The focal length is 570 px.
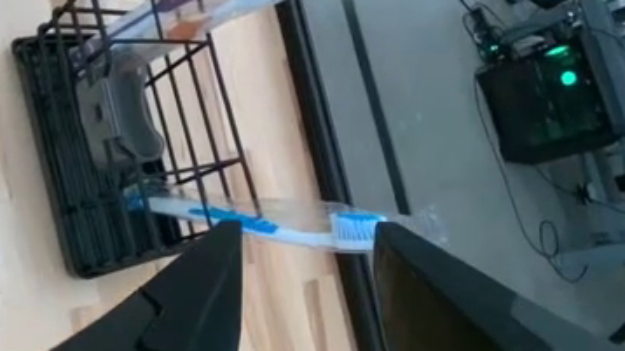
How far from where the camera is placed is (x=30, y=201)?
0.328 meters

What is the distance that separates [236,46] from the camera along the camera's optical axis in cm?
48.8

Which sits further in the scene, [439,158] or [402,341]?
[439,158]

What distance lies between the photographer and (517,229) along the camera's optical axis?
2.788m

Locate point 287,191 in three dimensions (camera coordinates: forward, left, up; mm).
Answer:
(490, 23, -13)

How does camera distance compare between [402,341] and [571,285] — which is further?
[571,285]

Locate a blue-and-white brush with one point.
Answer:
[259,227]

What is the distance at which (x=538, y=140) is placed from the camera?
2849 millimetres

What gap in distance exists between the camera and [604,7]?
9.394 ft

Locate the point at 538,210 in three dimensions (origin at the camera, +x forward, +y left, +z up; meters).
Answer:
(3.003, -1.129, -0.172)

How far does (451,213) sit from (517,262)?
20.81 inches

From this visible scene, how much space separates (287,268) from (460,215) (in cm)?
206.7

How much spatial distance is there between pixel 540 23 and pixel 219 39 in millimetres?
2899

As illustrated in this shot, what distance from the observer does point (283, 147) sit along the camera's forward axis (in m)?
0.500

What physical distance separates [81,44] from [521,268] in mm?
2668

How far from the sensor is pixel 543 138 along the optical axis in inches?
111.62

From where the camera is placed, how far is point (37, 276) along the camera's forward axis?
1.056 ft

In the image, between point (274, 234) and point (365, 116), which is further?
point (365, 116)
